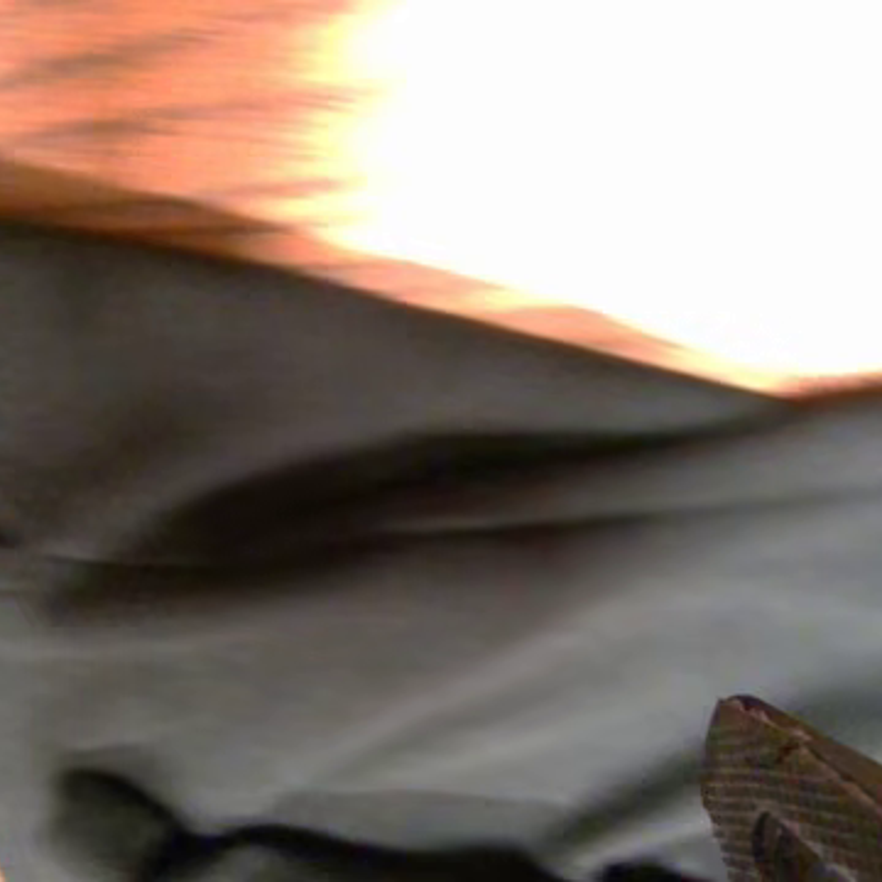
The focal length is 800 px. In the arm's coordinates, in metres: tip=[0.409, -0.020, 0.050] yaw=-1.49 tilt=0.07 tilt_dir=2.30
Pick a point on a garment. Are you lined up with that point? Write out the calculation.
Garment: pixel (385, 564)
Spot straight below the gripper: (344, 480)
Gap right in the image ≈ 0.009 m
Gap up in the image ≈ -0.019 m
Image right, in the arm's axes = (cos(yaw), sin(yaw)) = (cos(-1.49), sin(-1.49)) = (0.081, -0.997)
Image up, in the arm's axes = (-sin(yaw), cos(yaw)) = (0.997, 0.081)
Move = gap right × image right + gap up × image up = 0.009 × (0.081, -0.997) + (-0.019) × (0.997, 0.081) = (-0.018, -0.011) m
Target = tip + move = (0.409, -0.020) + (-0.018, -0.011) = (0.391, -0.031) m
Length of the move = √((-0.018)² + (-0.011)²) = 0.021 m
Lined up (within 0.02 m)? 0.021 ≥ 0.02, so no
